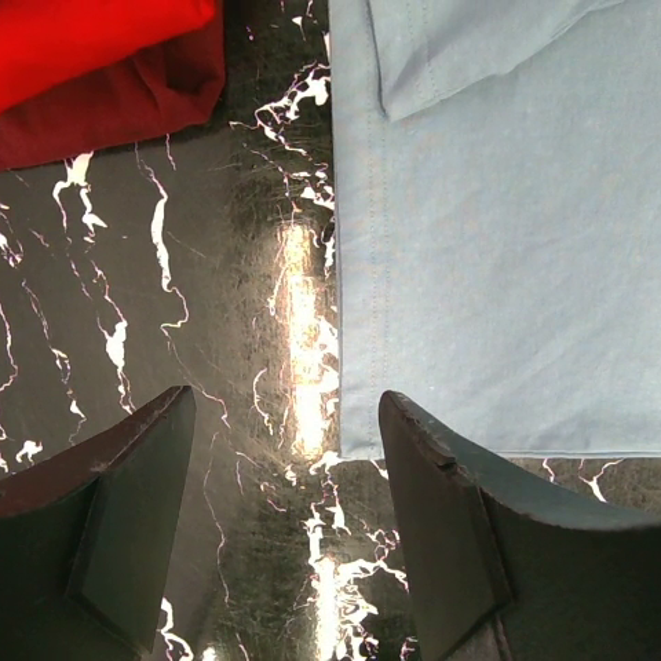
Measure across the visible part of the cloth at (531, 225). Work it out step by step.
True size: about 19.3 cm
Edges: (531, 59), (533, 455)
Apparent size = sqrt((533 - 531)^2 + (455 - 59)^2) = 396 px
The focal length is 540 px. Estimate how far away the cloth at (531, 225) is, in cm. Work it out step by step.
Distance = focal length * true size / apparent size = 540 * 19.3 / 396 = 26.3 cm
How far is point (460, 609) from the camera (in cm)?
8.2
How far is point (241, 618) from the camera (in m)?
0.36
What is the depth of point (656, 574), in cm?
4.3
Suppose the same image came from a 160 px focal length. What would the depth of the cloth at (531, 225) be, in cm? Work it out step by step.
Distance = focal length * true size / apparent size = 160 * 19.3 / 396 = 7.8 cm
